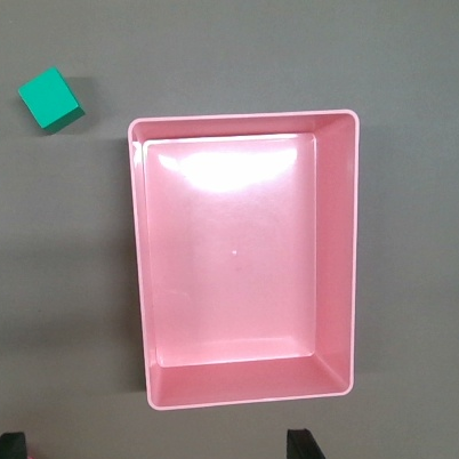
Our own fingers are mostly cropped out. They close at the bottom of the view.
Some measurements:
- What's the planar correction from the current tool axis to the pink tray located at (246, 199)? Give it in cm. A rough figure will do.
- 9 centimeters right and 11 centimeters up.
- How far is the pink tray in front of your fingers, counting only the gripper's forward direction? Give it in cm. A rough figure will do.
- 41 centimeters.
